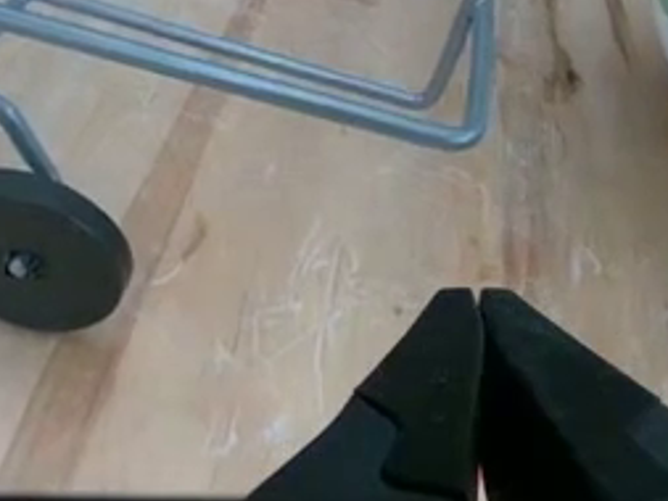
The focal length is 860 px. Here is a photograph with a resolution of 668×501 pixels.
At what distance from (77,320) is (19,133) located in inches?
1.67

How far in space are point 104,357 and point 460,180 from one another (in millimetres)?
118

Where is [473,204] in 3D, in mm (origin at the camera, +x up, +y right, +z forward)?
(14, 42, 252)

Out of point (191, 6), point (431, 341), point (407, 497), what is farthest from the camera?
point (191, 6)

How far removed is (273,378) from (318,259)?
0.125 feet

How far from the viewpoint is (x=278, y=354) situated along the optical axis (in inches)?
8.01

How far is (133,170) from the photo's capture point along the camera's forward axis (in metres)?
0.231

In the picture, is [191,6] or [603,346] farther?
[191,6]

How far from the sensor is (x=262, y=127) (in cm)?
25.2

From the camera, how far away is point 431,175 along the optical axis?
256 mm

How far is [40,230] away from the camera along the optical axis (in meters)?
0.169

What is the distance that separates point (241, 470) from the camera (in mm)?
184

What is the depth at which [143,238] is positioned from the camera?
217 mm

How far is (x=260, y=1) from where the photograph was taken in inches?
11.58

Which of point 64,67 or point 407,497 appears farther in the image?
point 64,67

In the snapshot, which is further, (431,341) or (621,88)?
(621,88)

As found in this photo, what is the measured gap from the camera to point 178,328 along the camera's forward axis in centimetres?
20.2

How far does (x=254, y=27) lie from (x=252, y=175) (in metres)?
0.069

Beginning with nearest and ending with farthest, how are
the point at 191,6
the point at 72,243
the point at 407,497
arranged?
the point at 407,497 → the point at 72,243 → the point at 191,6

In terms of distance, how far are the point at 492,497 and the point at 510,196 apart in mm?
176

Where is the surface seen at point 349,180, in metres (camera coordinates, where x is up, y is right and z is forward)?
(0.020, 0.005, 0.246)

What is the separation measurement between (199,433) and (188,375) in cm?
1.4

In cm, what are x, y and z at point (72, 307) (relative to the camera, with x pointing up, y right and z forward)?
(-1.2, -5.5, 18.5)
